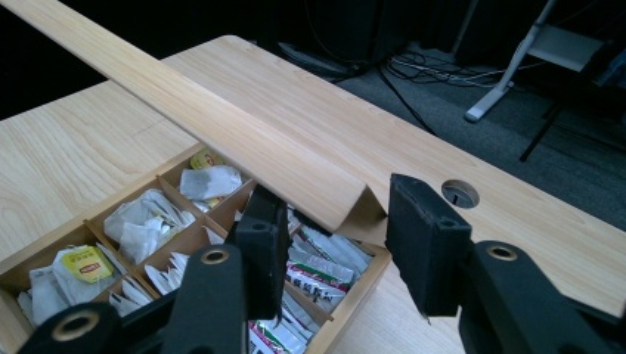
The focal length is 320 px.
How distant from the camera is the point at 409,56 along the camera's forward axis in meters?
2.081

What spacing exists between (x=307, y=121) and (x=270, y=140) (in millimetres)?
421

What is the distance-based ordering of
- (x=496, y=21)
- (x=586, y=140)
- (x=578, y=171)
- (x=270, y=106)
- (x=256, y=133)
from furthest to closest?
1. (x=496, y=21)
2. (x=586, y=140)
3. (x=578, y=171)
4. (x=270, y=106)
5. (x=256, y=133)

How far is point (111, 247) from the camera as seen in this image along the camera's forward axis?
26.3cm

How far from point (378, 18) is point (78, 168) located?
164.7 cm

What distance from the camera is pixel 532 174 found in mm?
1412

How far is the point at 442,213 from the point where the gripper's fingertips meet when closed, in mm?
43

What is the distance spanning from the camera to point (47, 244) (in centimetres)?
25.2

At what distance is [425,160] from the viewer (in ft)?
1.514

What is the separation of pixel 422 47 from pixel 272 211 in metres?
2.417

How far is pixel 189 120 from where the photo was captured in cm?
8.9

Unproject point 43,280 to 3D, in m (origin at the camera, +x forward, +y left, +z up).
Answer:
(0.245, 0.207, -0.080)

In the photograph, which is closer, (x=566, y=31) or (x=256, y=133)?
(x=256, y=133)

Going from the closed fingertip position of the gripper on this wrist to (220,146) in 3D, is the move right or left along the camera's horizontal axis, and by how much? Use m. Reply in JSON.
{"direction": "left", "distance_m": 0.033}

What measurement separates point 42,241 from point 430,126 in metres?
1.595

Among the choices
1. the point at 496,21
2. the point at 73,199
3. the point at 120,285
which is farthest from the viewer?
the point at 496,21

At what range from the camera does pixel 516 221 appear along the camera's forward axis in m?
0.398

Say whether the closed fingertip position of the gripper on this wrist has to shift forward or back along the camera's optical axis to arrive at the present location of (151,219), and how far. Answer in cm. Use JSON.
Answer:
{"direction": "forward", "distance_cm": 17.6}

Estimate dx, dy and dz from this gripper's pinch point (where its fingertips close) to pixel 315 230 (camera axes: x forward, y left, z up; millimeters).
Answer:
(166, 6, -40)

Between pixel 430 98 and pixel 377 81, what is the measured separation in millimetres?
309

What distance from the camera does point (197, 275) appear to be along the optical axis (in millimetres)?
61

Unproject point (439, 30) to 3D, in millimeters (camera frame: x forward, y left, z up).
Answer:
(2125, -844, 977)

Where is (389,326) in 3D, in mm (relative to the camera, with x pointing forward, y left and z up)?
(303, -72, -142)

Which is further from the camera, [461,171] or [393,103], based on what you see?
[393,103]

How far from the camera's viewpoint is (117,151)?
1.395 feet

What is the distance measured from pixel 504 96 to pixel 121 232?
2.058 meters

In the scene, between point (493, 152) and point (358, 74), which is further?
point (358, 74)
